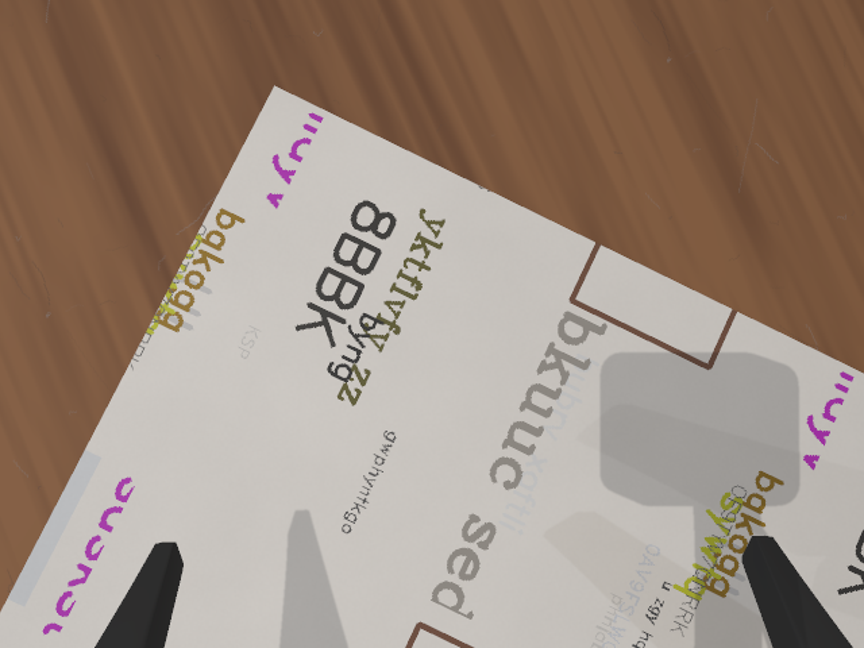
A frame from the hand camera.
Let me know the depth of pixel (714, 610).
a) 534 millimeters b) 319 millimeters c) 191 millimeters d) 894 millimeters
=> c
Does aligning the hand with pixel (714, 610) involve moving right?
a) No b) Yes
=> b
